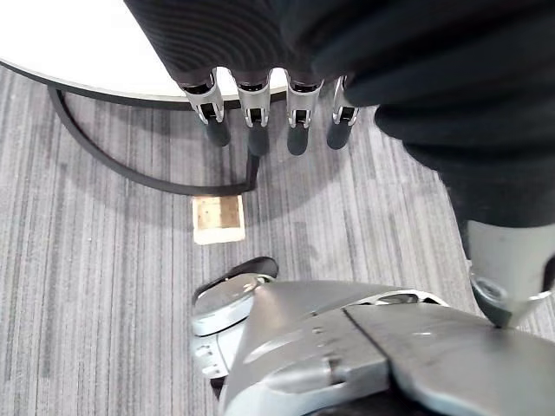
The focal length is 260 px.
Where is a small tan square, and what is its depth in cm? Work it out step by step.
Pixel: (219, 217)
Opposite edges: (192, 221), (243, 218)
Apparent span = √((243 − 192)² + (221 − 218)²) = 51 px
True span ≈ 11.1 cm
Distance from the camera = focal length × true span / apparent span = 260 × 11.1 / 51 = 56.6 cm
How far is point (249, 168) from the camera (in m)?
0.613
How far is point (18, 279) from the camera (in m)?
0.509
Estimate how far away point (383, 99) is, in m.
0.061
